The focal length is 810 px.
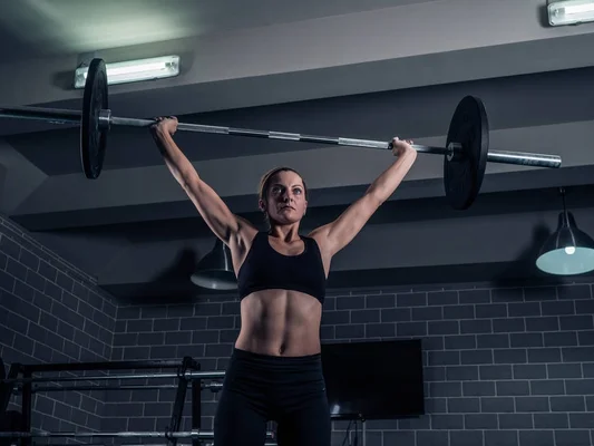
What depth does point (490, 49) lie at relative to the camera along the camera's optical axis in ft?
10.7

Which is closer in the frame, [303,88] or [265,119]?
[303,88]

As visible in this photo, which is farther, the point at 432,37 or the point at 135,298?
the point at 135,298

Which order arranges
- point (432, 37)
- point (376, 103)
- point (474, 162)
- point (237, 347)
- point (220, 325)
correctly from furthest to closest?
point (220, 325) > point (376, 103) > point (432, 37) > point (474, 162) > point (237, 347)

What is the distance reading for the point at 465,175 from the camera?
108 inches

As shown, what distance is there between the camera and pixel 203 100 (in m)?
3.71

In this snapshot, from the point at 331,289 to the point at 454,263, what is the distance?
1022 mm

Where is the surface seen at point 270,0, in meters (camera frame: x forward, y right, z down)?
(3.38, -0.11, -0.93)

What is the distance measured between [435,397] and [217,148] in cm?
228

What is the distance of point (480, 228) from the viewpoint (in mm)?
5406

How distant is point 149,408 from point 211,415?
526mm

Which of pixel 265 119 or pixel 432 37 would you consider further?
pixel 265 119

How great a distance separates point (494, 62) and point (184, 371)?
1.92 meters

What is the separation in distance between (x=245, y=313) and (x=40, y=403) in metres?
3.52

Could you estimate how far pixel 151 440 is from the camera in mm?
6131

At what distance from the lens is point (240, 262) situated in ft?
7.52

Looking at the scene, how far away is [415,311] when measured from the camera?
18.9ft

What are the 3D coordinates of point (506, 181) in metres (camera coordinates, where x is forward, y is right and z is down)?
(4.31, 1.12, -0.22)

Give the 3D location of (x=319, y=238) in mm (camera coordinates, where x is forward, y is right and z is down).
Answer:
(2356, 65, 44)

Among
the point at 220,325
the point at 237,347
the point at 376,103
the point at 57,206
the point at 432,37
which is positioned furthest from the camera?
the point at 220,325

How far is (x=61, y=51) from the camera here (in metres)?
3.80

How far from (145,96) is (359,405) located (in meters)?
2.69

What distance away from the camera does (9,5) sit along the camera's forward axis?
345 cm
